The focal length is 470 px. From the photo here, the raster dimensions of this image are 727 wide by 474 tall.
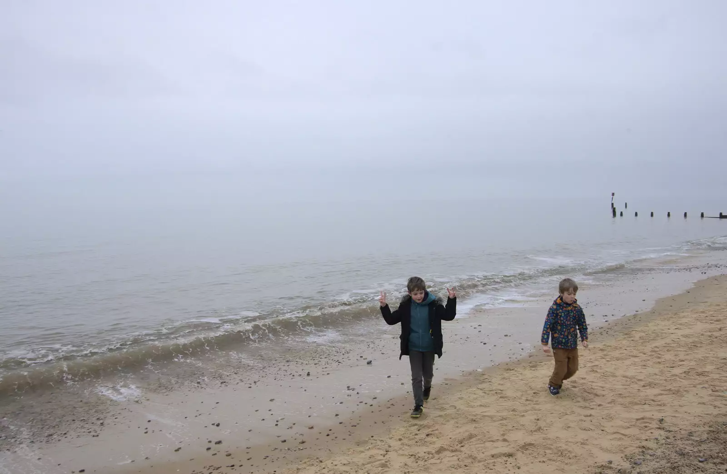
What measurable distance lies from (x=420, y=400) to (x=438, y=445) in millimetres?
1052

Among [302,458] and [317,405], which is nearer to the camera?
[302,458]

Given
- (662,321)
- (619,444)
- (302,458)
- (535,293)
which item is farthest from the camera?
(535,293)

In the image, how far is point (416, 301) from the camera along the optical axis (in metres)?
6.23

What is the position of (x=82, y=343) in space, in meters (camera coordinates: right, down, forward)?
(-7.65, 2.89, 12.77)

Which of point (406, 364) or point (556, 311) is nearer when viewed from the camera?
point (556, 311)

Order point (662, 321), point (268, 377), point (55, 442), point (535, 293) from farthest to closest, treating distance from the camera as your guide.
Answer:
point (535, 293), point (662, 321), point (268, 377), point (55, 442)

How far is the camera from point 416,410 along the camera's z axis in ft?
21.9

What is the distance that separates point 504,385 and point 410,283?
2873 millimetres

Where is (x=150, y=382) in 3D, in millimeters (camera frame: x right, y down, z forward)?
(-4424, 3022, 9766)

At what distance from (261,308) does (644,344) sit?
11.9 meters

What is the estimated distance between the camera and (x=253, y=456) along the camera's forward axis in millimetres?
6113

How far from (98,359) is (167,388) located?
10.2 ft

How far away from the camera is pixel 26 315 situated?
1630 centimetres

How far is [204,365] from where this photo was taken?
1078 cm

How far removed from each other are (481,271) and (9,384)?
19.7 m

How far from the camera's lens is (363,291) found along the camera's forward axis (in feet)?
63.1

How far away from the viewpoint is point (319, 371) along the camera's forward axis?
379 inches

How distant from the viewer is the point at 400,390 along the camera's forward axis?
805 cm

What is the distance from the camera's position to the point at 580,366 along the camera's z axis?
7922mm

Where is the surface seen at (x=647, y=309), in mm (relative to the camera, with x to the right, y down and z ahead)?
(8185, 2084, 13555)

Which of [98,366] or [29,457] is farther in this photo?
[98,366]

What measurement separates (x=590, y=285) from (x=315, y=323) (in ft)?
37.8
